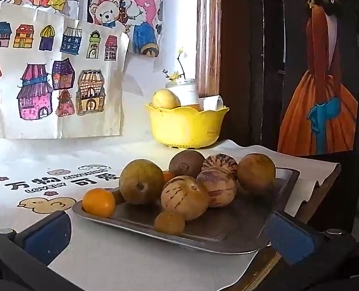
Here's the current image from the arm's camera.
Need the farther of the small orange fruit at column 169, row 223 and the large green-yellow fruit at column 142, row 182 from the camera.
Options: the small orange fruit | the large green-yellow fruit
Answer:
the large green-yellow fruit
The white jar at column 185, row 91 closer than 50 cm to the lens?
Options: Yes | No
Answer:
No
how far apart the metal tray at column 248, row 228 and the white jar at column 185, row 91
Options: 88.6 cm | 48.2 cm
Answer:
48.2 cm
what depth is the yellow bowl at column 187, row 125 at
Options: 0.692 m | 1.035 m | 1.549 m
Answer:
0.692 m
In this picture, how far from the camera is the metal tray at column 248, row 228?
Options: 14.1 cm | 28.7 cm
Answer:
28.7 cm
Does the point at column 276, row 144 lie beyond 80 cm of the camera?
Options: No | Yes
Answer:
Yes
